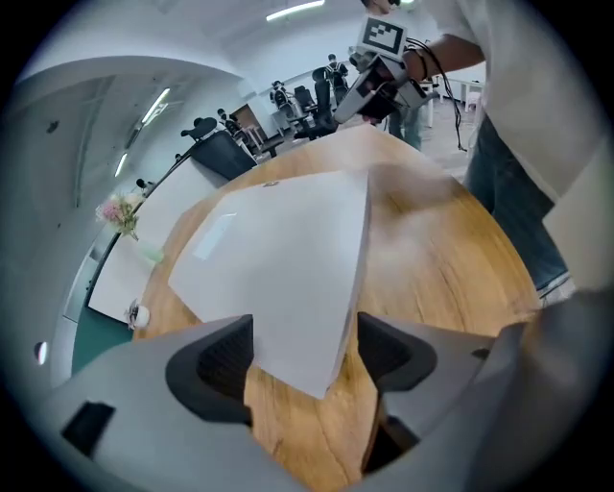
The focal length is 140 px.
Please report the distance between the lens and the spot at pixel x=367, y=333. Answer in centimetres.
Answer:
7.1 cm
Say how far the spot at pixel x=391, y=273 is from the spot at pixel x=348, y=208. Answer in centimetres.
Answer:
9.1 cm
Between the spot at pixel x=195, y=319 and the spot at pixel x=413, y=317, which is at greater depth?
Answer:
The spot at pixel x=195, y=319
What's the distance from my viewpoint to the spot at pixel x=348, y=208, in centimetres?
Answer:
14.5 cm
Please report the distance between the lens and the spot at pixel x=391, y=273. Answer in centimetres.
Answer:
15.2 cm
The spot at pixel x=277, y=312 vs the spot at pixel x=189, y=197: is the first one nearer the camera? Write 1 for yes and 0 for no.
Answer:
1
